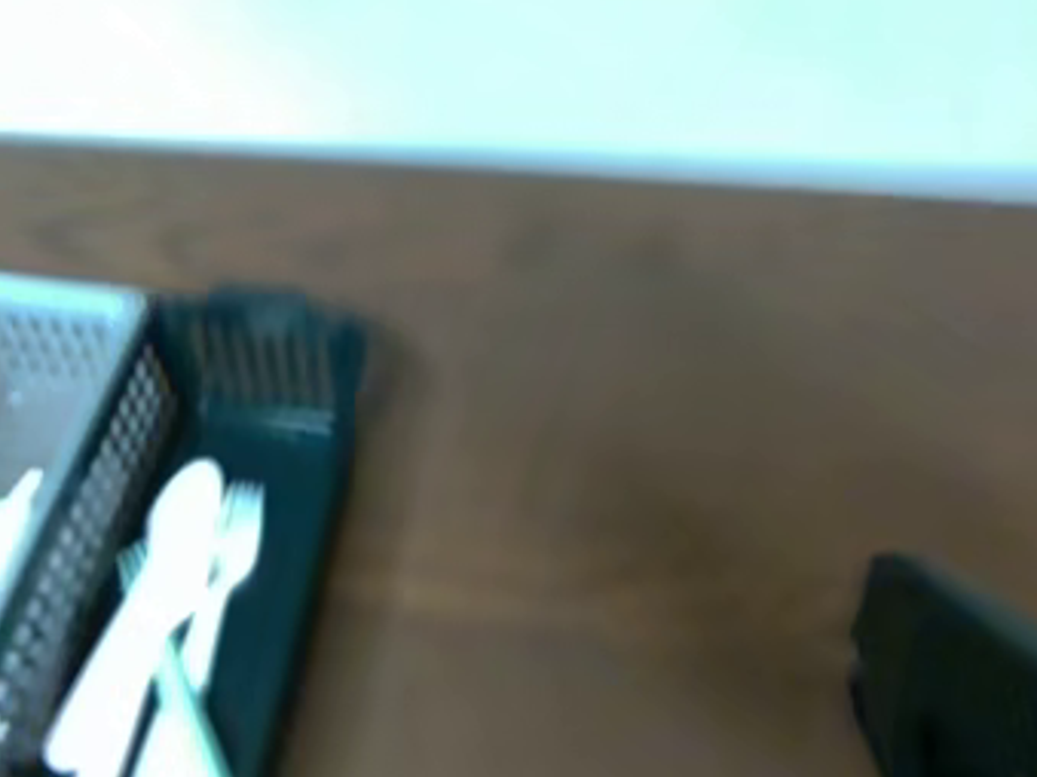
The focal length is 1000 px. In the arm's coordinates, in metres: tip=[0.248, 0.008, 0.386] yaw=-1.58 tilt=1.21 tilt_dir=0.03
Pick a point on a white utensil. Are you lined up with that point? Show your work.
White utensil: pixel (87, 744)
Going straight down, the gripper lands: below the image
Gap right in the image ~ -0.185 m
Gap up in the image ~ 0.116 m
Image right, in the arm's axes = (cos(yaw), sin(yaw)) = (cos(-1.58), sin(-1.58)) = (-0.009, -1.000)
Image up, in the arm's axes = (-sin(yaw), cos(yaw)) = (1.000, -0.009)
Move = gap right * image right + gap up * image up = -0.185 * (-0.009, -1.000) + 0.116 * (1.000, -0.009) = (0.118, 0.184) m
Goal = tip + move = (0.248, 0.008) + (0.118, 0.184) = (0.366, 0.192) m
Distance to move = sqrt(0.118**2 + 0.184**2) = 0.219 m
Lined up (within 0.02 m)? 0.219 >= 0.02, so no
